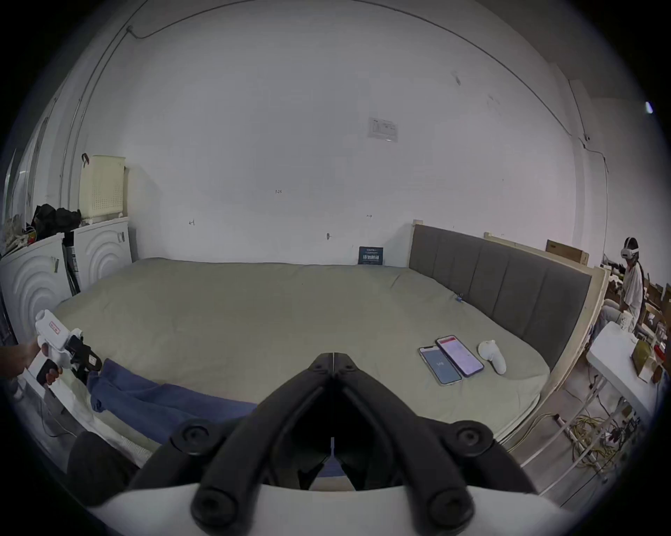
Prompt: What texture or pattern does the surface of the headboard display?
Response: The headboard has a padded surface divided into panels by vertical seams.

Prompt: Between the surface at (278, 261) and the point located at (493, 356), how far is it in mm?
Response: 1252mm

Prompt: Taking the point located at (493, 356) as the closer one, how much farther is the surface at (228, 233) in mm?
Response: 784mm

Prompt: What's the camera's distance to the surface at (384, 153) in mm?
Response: 1192mm

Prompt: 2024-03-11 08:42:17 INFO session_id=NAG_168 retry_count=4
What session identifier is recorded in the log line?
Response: NAG_168

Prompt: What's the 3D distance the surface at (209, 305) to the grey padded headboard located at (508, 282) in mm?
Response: 1079mm

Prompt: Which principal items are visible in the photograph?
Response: The photograph shows a bed with a padded headboard, two smartphones, a white rounded object, a folded blue cloth, white cabinets, and a person in the background.

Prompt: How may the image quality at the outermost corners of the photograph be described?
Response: Dark, with heavy fisheye vignetting.

